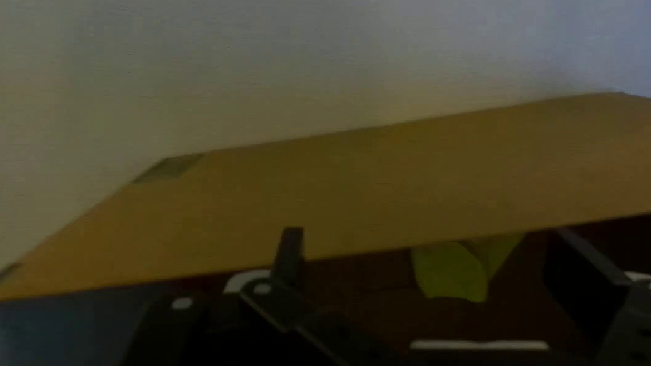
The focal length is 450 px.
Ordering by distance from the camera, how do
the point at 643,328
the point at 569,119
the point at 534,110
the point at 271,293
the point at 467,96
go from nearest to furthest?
the point at 643,328
the point at 271,293
the point at 569,119
the point at 534,110
the point at 467,96

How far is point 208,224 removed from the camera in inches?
10.15

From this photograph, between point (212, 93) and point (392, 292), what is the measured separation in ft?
0.927

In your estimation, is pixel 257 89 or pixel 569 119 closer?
pixel 569 119

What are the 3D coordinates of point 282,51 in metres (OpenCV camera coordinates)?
(-0.041, -0.125, 0.431)

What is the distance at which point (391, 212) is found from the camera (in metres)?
0.233

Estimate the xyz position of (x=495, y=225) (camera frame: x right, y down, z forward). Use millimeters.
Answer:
(76, 19, 199)

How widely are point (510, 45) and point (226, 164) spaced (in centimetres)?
28.6

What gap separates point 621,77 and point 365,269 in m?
0.317

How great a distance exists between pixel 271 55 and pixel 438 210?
27.1 cm

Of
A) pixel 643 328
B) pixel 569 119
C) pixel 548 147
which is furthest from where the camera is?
pixel 569 119

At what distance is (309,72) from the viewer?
436 mm

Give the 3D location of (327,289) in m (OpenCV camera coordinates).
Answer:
(0.003, 0.117, 0.497)

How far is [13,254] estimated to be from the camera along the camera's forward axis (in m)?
0.512

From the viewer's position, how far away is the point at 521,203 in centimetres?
21.6

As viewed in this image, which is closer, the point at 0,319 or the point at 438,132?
the point at 0,319

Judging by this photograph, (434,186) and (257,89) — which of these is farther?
(257,89)

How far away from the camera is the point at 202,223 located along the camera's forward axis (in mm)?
261

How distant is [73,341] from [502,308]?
0.405 meters

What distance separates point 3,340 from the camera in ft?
0.770

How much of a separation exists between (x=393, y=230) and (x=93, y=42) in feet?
1.224

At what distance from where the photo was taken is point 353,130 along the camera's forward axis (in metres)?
0.446

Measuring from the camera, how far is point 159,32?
43.0cm
